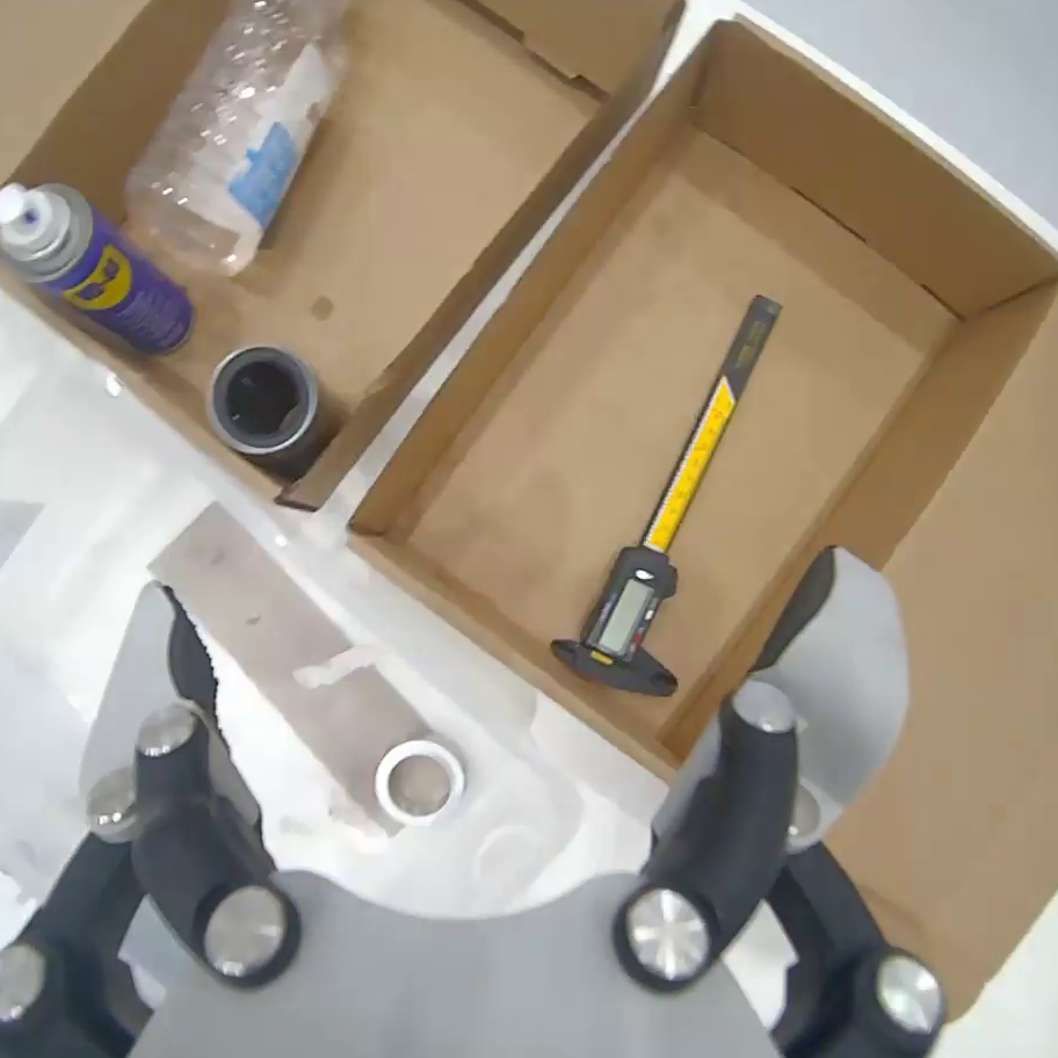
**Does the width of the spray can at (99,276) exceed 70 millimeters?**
nope

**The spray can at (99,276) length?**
close to 105 millimeters

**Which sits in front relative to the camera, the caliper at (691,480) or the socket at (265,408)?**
The socket is closer.

